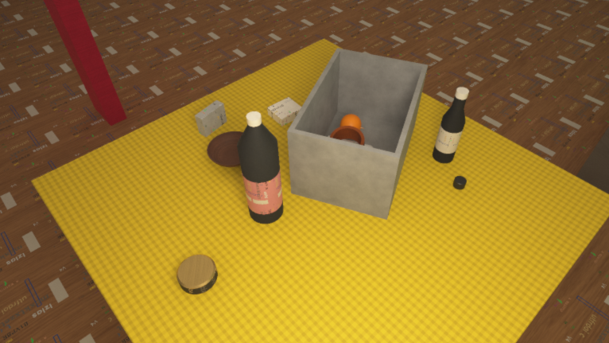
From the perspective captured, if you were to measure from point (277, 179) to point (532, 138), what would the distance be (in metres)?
1.920

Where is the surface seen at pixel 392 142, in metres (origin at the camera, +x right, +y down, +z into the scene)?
(0.262, -0.085, 1.252)

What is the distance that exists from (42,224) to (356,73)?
1.660 metres

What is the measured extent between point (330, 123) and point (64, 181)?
766 millimetres

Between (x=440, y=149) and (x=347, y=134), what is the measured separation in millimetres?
264

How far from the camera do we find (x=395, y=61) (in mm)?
1160

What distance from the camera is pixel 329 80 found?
116.9cm

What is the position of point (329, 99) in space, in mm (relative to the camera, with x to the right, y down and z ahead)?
(73, -207, 1223)

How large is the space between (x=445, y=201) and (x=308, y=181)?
14.39 inches

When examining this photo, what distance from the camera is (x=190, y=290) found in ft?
3.023

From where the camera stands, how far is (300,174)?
3.484 feet

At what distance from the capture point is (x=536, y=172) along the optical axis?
1165 mm

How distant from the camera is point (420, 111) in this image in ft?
4.448

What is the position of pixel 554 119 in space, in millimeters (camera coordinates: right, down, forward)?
(1471, -304, 2447)

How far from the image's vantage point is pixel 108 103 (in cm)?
238.7

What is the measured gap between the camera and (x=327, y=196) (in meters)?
1.084

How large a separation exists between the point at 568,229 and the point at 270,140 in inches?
30.11

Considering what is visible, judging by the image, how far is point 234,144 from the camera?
125.3 cm
